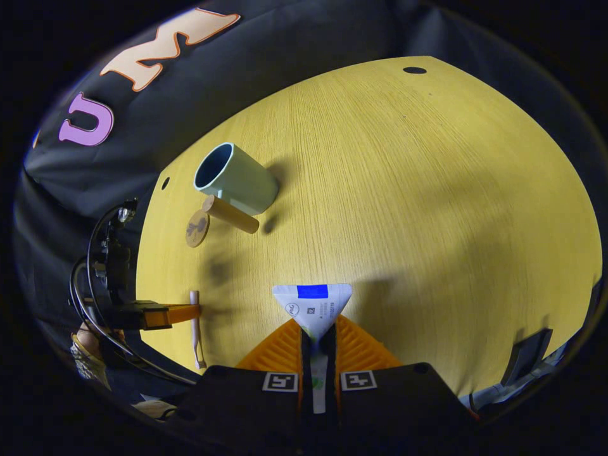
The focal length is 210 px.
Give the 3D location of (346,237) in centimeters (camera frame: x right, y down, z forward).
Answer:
(4.7, 1.2, 22.5)

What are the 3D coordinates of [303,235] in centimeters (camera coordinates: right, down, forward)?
(0.0, 1.0, 25.4)

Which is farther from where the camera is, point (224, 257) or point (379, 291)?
point (224, 257)

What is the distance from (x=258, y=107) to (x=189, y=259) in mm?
480

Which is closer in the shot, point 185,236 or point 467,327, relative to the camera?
point 467,327

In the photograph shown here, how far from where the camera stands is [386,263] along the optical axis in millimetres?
194

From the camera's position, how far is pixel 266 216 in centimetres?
29.6

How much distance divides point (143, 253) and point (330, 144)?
693 millimetres

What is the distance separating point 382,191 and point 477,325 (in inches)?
7.94

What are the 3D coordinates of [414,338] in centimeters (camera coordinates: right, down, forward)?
(10.7, 12.3, 15.0)

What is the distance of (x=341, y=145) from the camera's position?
27.6cm

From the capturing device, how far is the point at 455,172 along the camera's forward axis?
184 millimetres

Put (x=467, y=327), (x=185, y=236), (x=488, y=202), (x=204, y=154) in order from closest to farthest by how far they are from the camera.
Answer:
(x=467, y=327) → (x=488, y=202) → (x=185, y=236) → (x=204, y=154)

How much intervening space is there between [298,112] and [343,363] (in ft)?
1.48

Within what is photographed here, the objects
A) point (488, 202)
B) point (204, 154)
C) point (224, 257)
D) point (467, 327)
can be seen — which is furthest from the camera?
point (204, 154)

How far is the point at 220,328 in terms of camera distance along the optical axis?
0.27 meters

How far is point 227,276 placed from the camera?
0.30 meters

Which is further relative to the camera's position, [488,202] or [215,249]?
[215,249]

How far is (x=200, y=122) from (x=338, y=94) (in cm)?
45.3

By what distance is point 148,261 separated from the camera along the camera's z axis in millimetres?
494

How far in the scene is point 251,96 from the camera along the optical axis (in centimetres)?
46.7

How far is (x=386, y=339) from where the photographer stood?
163mm

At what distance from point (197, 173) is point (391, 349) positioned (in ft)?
1.13
